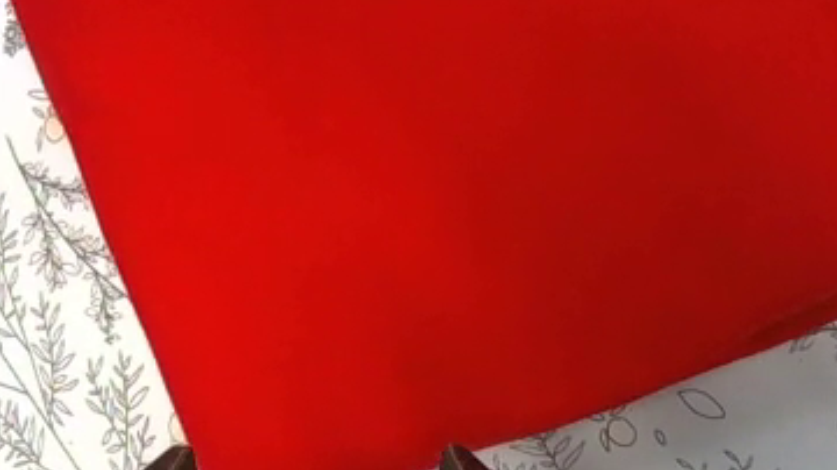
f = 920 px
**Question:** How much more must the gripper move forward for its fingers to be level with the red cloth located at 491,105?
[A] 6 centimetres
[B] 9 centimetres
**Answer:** B

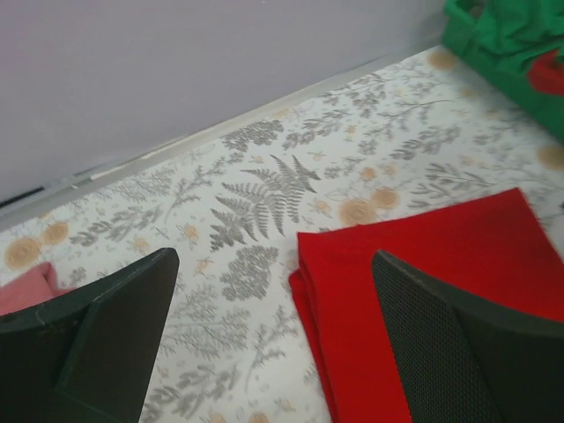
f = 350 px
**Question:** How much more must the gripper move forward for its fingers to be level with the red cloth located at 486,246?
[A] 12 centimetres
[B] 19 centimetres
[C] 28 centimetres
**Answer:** A

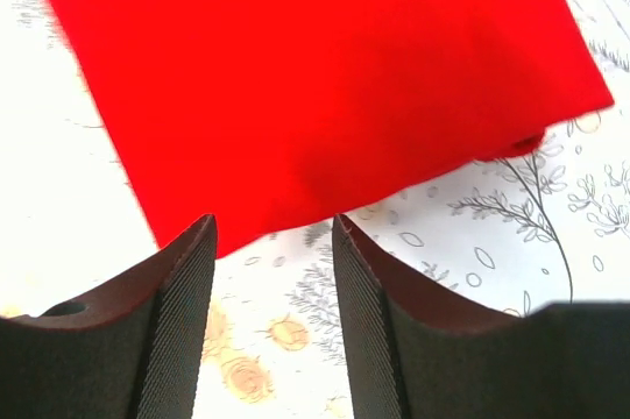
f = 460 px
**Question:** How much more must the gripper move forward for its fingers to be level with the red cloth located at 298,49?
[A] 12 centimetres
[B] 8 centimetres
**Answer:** B

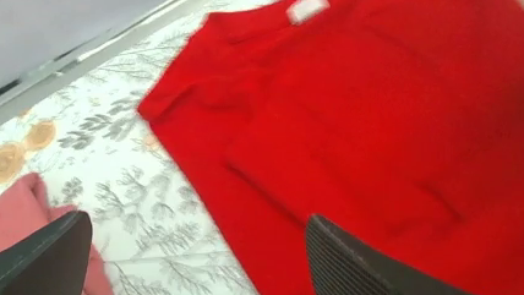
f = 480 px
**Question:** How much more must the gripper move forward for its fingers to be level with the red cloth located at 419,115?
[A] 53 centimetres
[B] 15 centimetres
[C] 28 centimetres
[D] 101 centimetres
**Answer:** B

